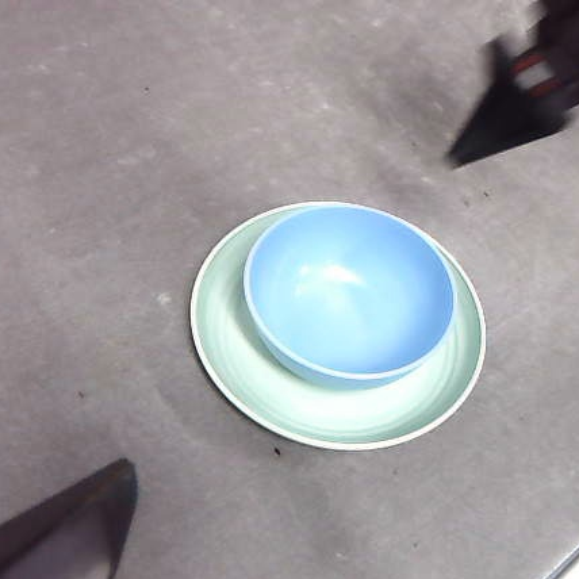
Does the plate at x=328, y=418 lie on the left-hand or right-hand side of the gripper?
Left.
Gripper pointing at the bowl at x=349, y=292 with under 3 cm of offset from its axis? (Y/N)
N.
What's the z-distance of the bowl from the camera? Answer in centimetres.
44.7 cm.
